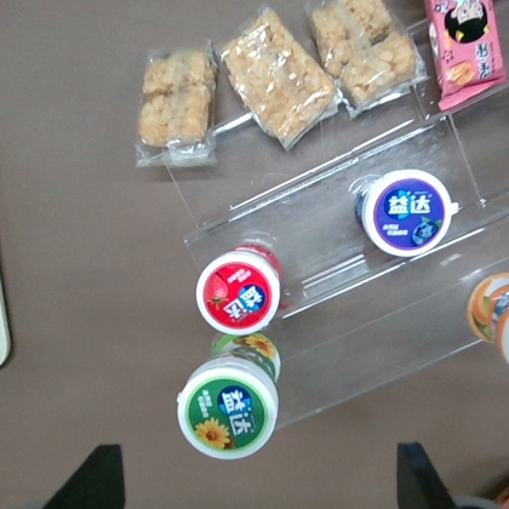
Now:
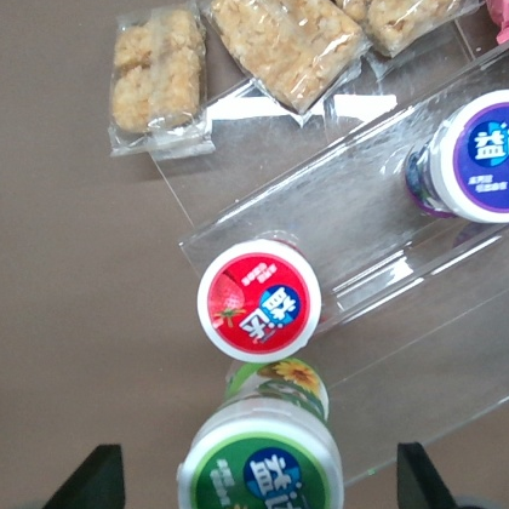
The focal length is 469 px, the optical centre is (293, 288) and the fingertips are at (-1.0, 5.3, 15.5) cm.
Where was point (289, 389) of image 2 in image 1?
[252, 353]
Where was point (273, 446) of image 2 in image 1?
[236, 385]
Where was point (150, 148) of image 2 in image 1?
[167, 162]
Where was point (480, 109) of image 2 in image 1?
[394, 181]
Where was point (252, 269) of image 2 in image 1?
[234, 272]
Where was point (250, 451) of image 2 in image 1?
[222, 387]
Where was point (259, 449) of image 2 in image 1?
[228, 386]
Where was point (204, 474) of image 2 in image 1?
[194, 398]
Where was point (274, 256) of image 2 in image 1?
[250, 265]
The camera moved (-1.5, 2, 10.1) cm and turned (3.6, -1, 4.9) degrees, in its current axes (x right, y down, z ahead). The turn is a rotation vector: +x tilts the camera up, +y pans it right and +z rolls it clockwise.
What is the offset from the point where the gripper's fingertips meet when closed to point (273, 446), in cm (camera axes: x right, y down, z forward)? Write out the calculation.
Same point in image 1: (236, 385)
Lens distortion: small
With the camera's turn undone = (236, 385) rotated by (-3.6, 1, -4.9) degrees = (253, 420)
Disparity in y = 420 - 446 = -26 px
Pixels from centre = 420 - 288 = 132 px
Depth = (focal length * move down - pixels from centre * move ahead) / disparity = (469 * 2 - 132 * 10.1) / (-26) = (938 - 1333.2) / (-26) = -395.2 / (-26) = 15.2 cm
Right of the camera = (x - centre x) * depth / focal length = (273 - 293) * 15.2 / 469 = -0.6 cm
Down from the camera = (y - centre y) * depth / focal length = (446 - 288) * 15.2 / 469 = 5.1 cm
Offset = (right, down, depth) - fingertips = (-0.6, 5.1, 15.2) - (-1.0, 5.3, 15.5) = (0.4, -0.2, -0.3) cm
Between the fingers? yes
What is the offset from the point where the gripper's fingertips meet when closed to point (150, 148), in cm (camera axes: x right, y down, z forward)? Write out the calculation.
Same point in image 1: (167, 162)
Lens distortion: small
With the camera's turn undone = (167, 162) rotated by (-3.6, 1, -4.9) degrees = (169, 204)
Disparity in y = 204 - 148 = 56 px
Pixels from centre = 204 - 288 = -84 px
Depth = (focal length * move down - pixels from centre * move ahead) / disparity = (469 * 2 - (-84) * 10.1) / 56 = (938 - (-848.4)) / 56 = 1786.4 / 56 = 31.9 cm
Right of the camera = (x - centre x) * depth / focal length = (150 - 293) * 31.9 / 469 = -9.7 cm
Down from the camera = (y - centre y) * depth / focal length = (148 - 288) * 31.9 / 469 = -9.5 cm
Offset = (right, down, depth) - fingertips = (-9.7, -9.5, 31.9) - (-1.0, 5.3, 15.5) = (-8.7, -14.8, 16.4) cm
Between the fingers? no
